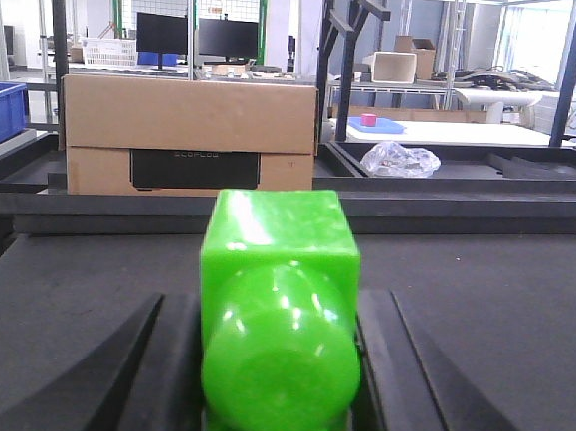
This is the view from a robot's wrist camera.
1. How far from the camera would you say the green block near (x=280, y=251) is? Answer in a sentence.
The estimated depth of the green block near (x=280, y=251) from the camera is 3.7 inches.
2. How much distance separates the camera from the surface at (x=252, y=91)? Answer in a sentence.
Looking through the camera, the surface at (x=252, y=91) is about 34.2 inches away.
3. What's the camera depth reading for the surface at (x=321, y=318)? Answer in a sentence.
From where the picture was taken, the surface at (x=321, y=318) is about 3.4 inches away.
4. Where along the depth axis is the surface at (x=142, y=166), counting from the camera? Answer in a sentence.
Relative to the camera, the surface at (x=142, y=166) sits at a depth of 34.1 inches.
5. Is the surface at (x=330, y=374) nearer to the camera than the surface at (x=154, y=245), or the other way round? Answer in a sentence.
Of the surface at (x=154, y=245) and the surface at (x=330, y=374), nearest the camera position is the surface at (x=330, y=374).
6. What distance separates the surface at (x=314, y=106) from the camera? Answer in a sentence.
In camera coordinates, the surface at (x=314, y=106) has a depth of 35.3 inches.
